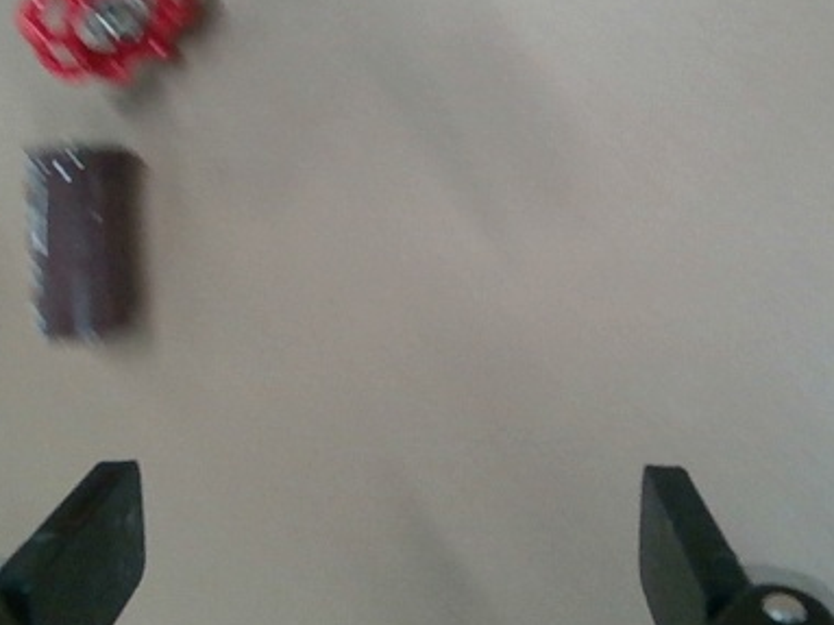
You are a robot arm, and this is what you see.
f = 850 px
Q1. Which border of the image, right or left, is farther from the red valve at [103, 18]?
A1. right

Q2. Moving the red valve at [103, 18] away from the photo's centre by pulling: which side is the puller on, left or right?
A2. left

